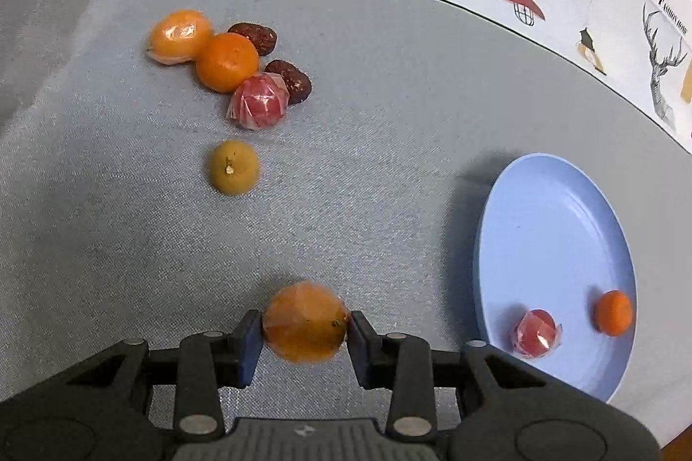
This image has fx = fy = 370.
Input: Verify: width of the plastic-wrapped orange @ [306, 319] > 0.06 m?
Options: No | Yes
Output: No
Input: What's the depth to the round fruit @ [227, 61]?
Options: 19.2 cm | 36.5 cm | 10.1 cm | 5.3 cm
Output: 19.2 cm
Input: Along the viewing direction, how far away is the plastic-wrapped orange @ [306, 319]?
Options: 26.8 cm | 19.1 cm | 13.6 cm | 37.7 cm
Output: 13.6 cm
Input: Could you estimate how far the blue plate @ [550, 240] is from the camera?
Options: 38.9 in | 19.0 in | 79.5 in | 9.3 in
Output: 9.3 in
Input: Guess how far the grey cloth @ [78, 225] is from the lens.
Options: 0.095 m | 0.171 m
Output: 0.171 m
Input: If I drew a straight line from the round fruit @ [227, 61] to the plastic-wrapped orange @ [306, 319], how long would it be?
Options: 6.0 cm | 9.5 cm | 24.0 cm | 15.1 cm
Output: 15.1 cm
